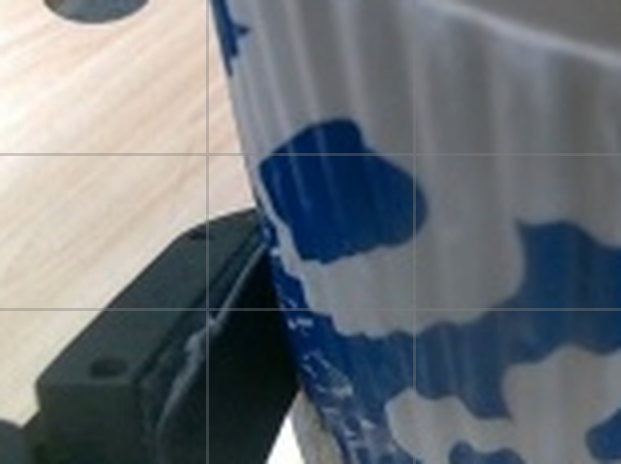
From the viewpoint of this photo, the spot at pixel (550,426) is 6.1 centimetres away.
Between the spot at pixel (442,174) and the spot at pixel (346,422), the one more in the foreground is the spot at pixel (442,174).
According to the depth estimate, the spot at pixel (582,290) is 5.1 centimetres from the camera.
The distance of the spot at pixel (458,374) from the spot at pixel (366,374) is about 1.0 centimetres.
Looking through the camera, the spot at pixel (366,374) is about 6.9 centimetres away.
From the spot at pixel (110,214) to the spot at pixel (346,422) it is 30.5 centimetres.
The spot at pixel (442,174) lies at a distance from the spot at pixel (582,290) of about 1.1 centimetres.
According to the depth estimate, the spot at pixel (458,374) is 6.2 centimetres from the camera.
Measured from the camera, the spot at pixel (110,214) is 37.2 centimetres away.
